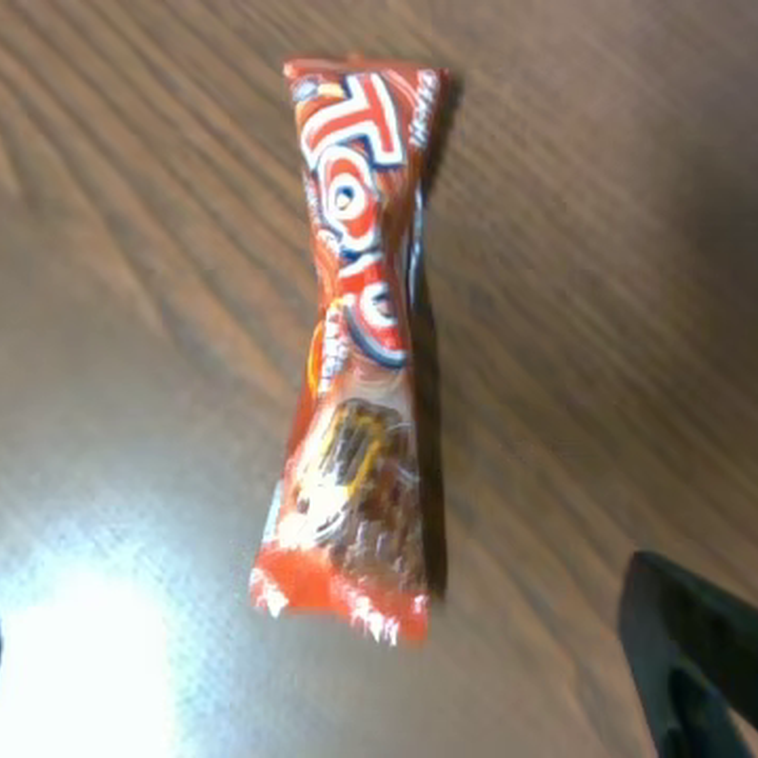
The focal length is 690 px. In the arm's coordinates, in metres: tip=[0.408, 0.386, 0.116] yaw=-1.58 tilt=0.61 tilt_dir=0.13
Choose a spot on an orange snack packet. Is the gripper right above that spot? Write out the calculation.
Orange snack packet: at (342, 548)
Spot straight below the gripper: (327, 562)
Gap right in the picture ≈ 0.004 m
Gap up in the picture ≈ 0.004 m
Picture right, in the arm's axes = (cos(yaw), sin(yaw)) = (cos(-1.58), sin(-1.58)) = (-0.009, -1.000)
Picture up, in the arm's axes = (-sin(yaw), cos(yaw)) = (1.000, -0.009)
Move = gap right × picture right + gap up × picture up = 0.004 × (-0.009, -1.000) + 0.004 × (1.000, -0.009) = (0.004, -0.004) m
Goal = tip + move = (0.408, 0.386) + (0.004, -0.004) = (0.412, 0.382) m
Length of the move = √(0.004² + (-0.004)²) = 0.006 m
Lined up (within 0.02 m)? 0.006 < 0.02, so yes
